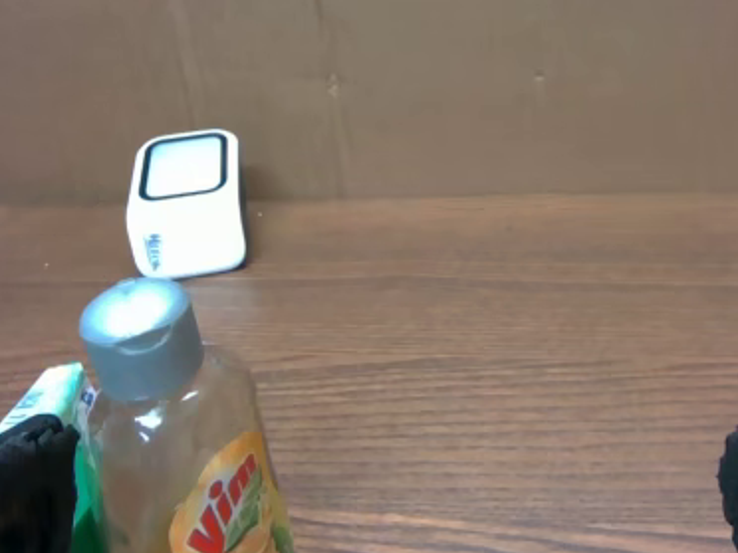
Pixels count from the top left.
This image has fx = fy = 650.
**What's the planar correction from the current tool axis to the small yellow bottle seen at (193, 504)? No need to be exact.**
left: 7 centimetres, then down: 9 centimetres

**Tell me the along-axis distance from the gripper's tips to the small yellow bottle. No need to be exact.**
7 centimetres

